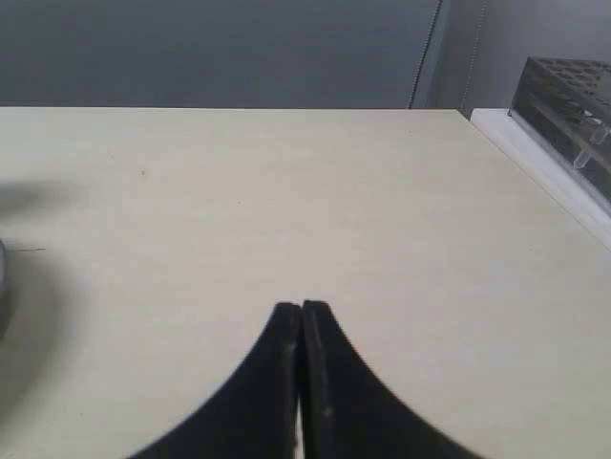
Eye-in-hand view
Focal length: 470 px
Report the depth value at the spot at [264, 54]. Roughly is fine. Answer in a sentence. In this image, the depth of the spot at [264, 54] is roughly 87 centimeters.
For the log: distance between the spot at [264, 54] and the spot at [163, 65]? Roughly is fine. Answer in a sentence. Measured point to point, the spot at [264, 54] and the spot at [163, 65] are 18 centimeters apart.
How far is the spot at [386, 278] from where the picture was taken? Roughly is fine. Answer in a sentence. The depth of the spot at [386, 278] is 39 centimeters.
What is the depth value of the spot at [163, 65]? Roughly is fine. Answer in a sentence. The depth at the spot at [163, 65] is 85 centimeters.
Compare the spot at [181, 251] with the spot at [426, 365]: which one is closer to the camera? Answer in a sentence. The spot at [181, 251] and the spot at [426, 365] differ in depth, and the closer of them is the spot at [426, 365].
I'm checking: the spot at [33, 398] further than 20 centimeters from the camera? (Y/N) Y
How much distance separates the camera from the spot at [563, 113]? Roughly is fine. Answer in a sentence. From the viewpoint of this photo, the spot at [563, 113] is 57 centimeters away.
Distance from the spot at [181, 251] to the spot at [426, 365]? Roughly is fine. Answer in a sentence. Between the spot at [426, 365] and the spot at [181, 251], the distance is 22 centimeters.
